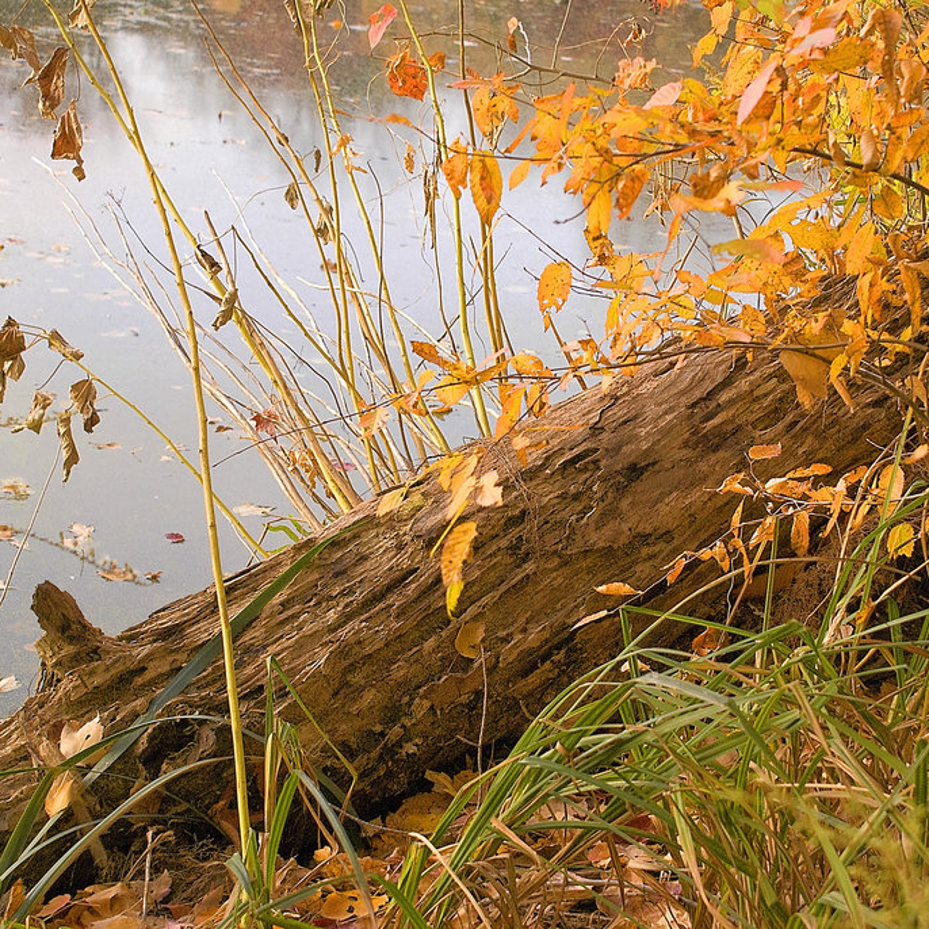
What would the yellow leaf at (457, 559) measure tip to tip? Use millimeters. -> 98 mm.
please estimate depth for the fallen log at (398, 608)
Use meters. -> 2.298 m.
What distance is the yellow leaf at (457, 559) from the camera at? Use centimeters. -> 165.2 cm.
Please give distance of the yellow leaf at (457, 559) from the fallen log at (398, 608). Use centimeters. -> 67.1 cm.
